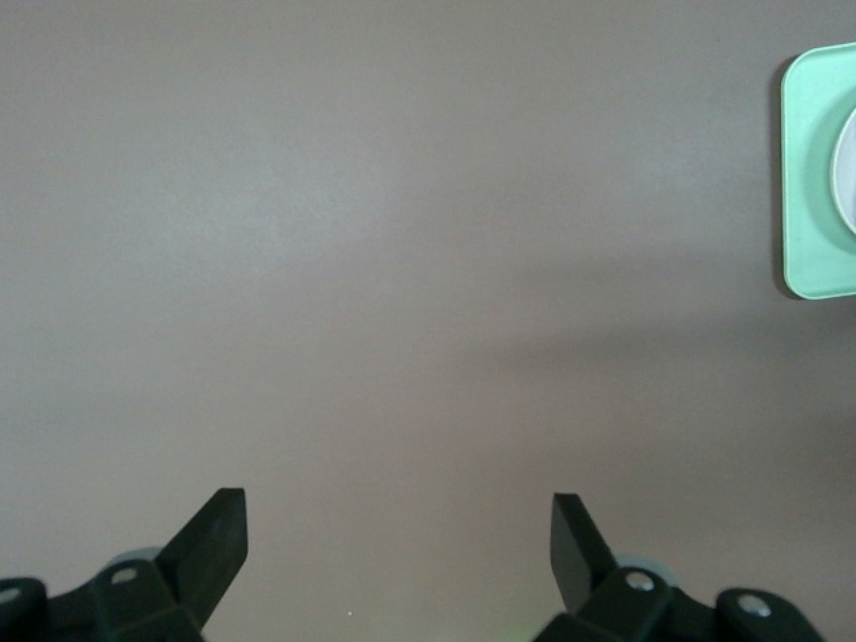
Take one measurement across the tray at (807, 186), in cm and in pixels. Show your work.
Physical span ≈ 26.5 cm
Opposite edges: (817, 48), (817, 298)
Span in pixels = 298 − 48 = 250 px
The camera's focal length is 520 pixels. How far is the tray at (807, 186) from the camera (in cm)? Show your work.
Distance from the camera = focal length × physical span ÷ span in pixels = 520 × 26.5 ÷ 250 = 55.1 cm
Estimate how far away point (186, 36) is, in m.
0.54
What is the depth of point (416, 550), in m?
0.63
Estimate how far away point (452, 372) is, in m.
0.60
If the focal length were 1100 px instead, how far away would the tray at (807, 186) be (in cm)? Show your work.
Distance from the camera = focal length × physical span ÷ span in pixels = 1100 × 26.5 ÷ 250 = 116.6 cm
